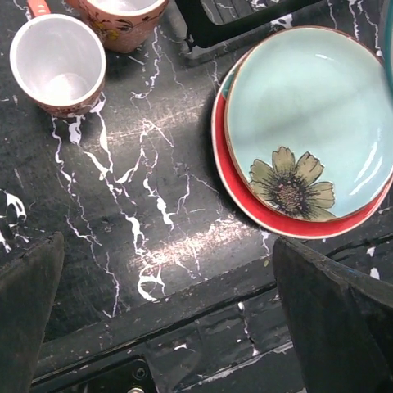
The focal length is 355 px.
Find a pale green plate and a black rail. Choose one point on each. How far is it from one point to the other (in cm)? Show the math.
Pale green plate: at (316, 114), depth ≈ 37.3 cm
Black rail: at (118, 378), depth ≈ 35.3 cm
Offset across the image ≈ 33.9 cm
Depth offset = 37.3 - 35.3 = 2.0 cm
Distance = √(offset across the image² + depth offset²) = √(33.9² + 2.0²) = 34.0 cm
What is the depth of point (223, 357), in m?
0.378
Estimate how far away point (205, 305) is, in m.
0.375
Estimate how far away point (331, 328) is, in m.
0.096
